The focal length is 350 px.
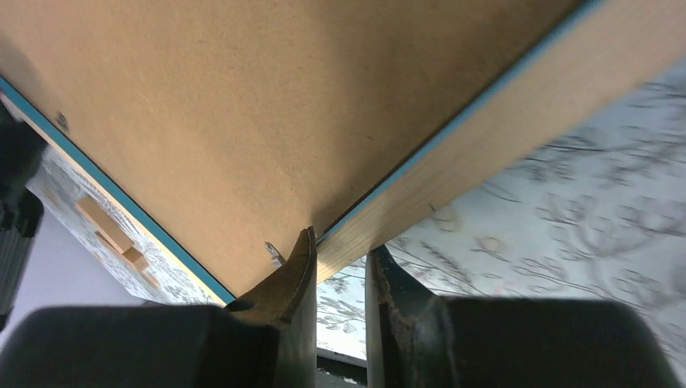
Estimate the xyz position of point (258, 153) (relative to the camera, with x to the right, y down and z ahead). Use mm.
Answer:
(-38, -19, 153)

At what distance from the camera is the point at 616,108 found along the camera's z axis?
0.076 meters

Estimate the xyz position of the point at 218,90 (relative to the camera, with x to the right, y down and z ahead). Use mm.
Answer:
(-52, -43, 141)

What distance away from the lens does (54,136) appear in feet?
0.891

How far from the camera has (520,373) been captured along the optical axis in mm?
30

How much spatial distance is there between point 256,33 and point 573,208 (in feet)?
0.361

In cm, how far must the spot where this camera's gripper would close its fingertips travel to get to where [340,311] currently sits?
8.3

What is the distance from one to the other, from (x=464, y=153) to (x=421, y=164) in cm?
1.3

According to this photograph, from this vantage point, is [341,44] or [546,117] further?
[341,44]

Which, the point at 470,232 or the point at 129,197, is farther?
the point at 129,197

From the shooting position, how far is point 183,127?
173 millimetres

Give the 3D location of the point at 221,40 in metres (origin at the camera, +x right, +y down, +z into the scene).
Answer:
(-0.045, -0.056, 0.124)

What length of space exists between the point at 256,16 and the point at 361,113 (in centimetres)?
4.5

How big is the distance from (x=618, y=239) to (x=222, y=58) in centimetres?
14.0

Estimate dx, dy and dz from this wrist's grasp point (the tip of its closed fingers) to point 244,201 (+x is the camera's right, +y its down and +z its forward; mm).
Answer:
(-53, -16, 35)

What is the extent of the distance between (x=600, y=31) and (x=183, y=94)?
15.2 cm

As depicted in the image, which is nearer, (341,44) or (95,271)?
(341,44)

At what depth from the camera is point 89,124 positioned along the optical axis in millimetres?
234

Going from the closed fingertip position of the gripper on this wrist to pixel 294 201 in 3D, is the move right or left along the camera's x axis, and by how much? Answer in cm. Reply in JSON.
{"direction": "left", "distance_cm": 2.3}

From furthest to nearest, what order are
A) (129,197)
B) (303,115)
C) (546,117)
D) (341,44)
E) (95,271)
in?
1. (95,271)
2. (129,197)
3. (303,115)
4. (341,44)
5. (546,117)

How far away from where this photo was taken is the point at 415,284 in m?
0.090

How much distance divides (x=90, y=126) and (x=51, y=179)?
310 millimetres

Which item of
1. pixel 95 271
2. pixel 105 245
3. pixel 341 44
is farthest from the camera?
pixel 95 271

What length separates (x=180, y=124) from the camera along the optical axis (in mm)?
172

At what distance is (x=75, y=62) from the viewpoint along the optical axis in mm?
192

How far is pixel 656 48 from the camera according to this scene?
6.4 cm

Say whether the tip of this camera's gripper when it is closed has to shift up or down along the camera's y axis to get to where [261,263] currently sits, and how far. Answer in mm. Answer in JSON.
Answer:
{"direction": "down", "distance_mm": 23}
